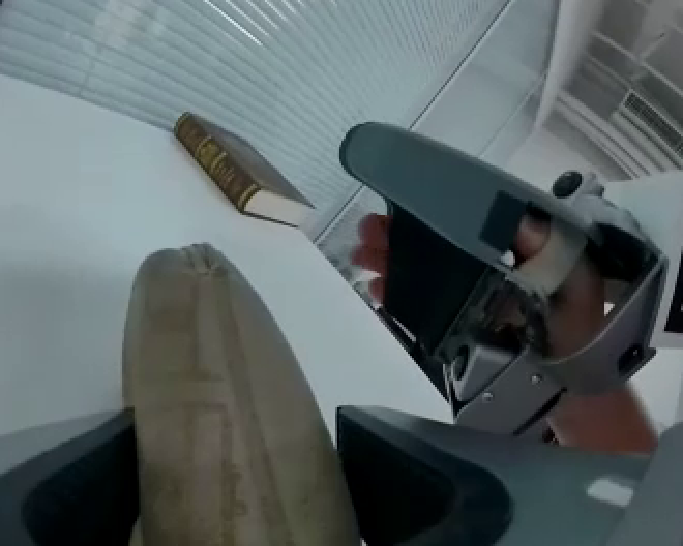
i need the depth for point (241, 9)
385mm
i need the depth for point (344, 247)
1472mm
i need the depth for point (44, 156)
176mm
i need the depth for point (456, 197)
121mm
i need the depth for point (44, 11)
185mm
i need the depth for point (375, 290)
186mm
